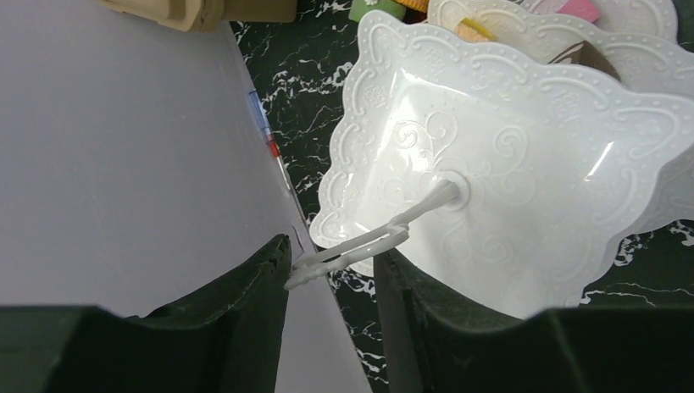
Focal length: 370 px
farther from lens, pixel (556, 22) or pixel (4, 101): pixel (4, 101)
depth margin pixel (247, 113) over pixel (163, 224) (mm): 132
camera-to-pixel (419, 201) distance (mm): 202
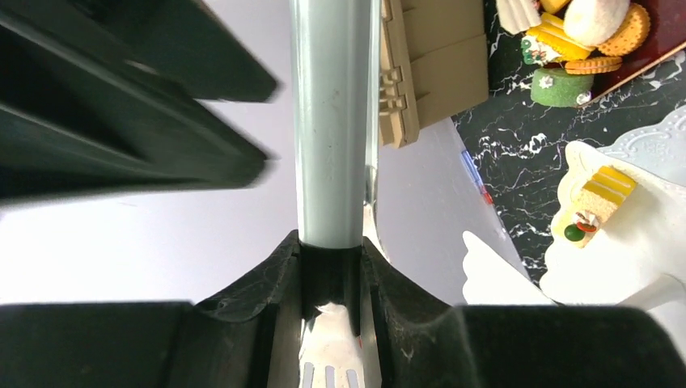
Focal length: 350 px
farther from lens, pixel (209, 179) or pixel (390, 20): pixel (390, 20)
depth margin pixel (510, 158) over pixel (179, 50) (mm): 416
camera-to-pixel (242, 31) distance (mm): 739
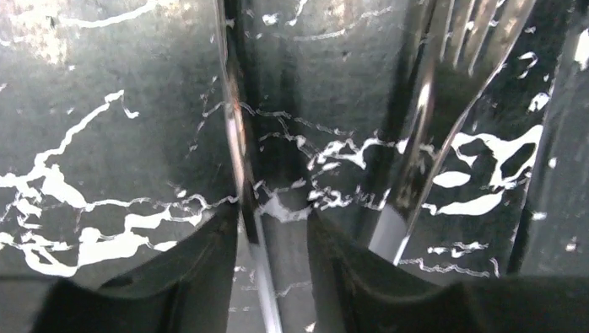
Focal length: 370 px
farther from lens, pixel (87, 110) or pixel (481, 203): pixel (481, 203)
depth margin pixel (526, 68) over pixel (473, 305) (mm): 104
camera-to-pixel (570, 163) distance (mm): 160
